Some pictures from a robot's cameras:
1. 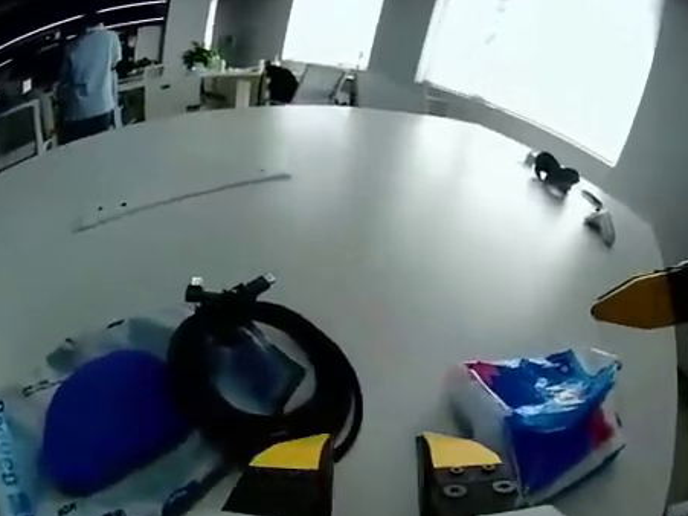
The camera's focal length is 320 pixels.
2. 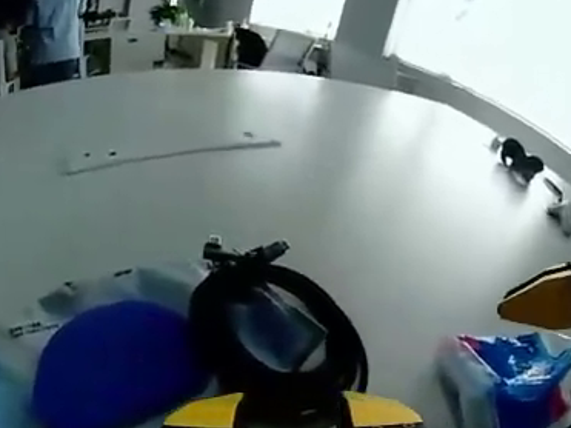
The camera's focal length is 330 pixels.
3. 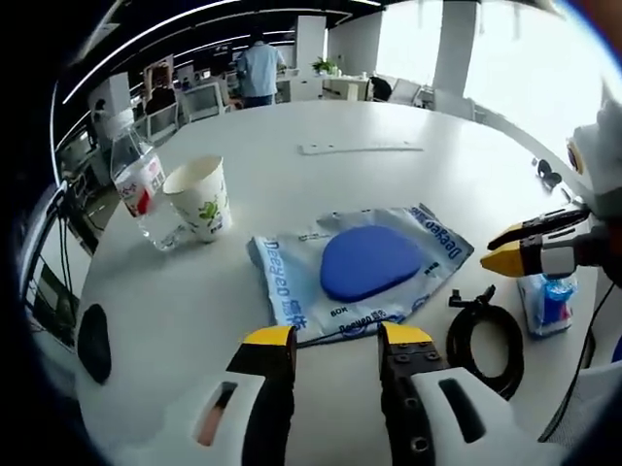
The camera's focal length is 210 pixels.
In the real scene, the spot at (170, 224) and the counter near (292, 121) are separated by 0.45 meters, point to point.
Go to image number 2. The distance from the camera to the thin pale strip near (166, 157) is 0.37 meters.
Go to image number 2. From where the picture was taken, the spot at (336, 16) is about 2.84 meters away.
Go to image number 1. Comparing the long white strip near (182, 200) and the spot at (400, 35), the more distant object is the spot at (400, 35).
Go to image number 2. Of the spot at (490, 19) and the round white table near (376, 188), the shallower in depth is the round white table near (376, 188).
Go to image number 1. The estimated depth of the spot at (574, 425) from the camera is 0.14 meters.
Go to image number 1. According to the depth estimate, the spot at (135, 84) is 2.07 meters from the camera.
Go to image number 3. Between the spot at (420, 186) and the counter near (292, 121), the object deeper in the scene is the counter near (292, 121).
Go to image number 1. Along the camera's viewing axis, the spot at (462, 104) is 2.20 meters out.
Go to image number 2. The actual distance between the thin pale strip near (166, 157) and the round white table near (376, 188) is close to 0.26 meters.
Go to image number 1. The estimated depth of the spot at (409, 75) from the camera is 2.48 meters.
